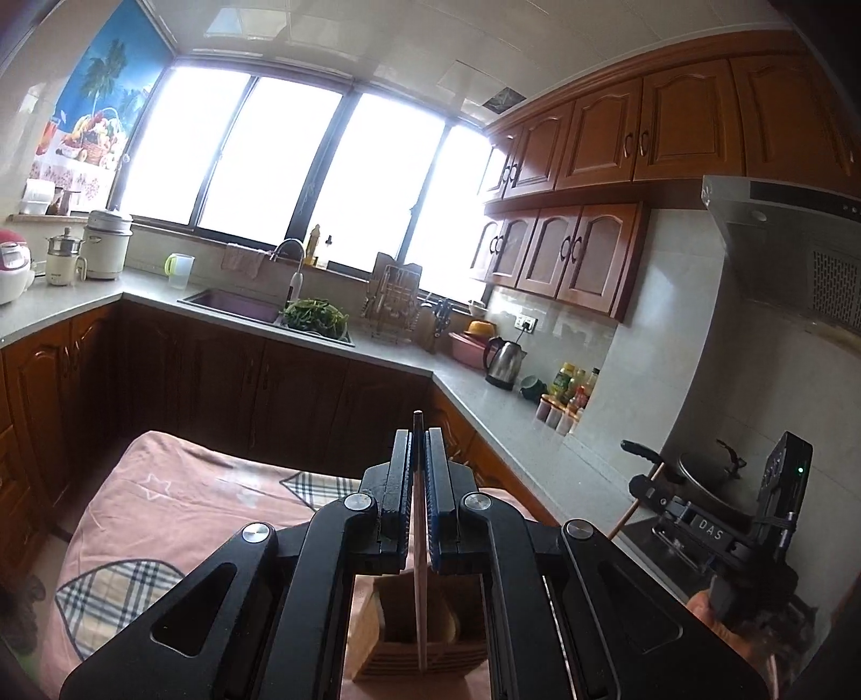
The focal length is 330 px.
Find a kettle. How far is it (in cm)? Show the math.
Pixel: (503, 368)
Edge pixels: (483, 355), (519, 370)
Span in pixels = sqrt((519 - 483)**2 + (370 - 355)**2) = 39 px
True span ~ 19.5 cm
Depth = focal length * true span / span in pixels = 330 * 19.5 / 39 = 165.0 cm
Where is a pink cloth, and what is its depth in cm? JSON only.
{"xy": [171, 502], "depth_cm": 36.1}
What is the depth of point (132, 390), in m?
1.07
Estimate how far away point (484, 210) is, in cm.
183.5
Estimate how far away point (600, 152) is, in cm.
91.1
